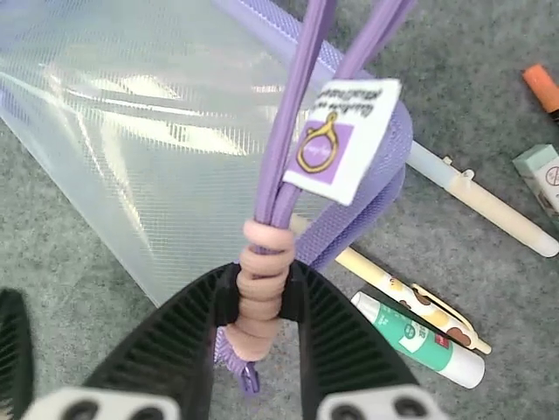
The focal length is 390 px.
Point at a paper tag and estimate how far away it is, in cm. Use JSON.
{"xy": [346, 126], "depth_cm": 9.3}
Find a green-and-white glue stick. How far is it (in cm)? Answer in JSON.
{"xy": [414, 340], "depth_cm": 22.1}
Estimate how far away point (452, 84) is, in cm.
21.9
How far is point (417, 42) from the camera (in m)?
0.22
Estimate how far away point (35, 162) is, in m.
0.24
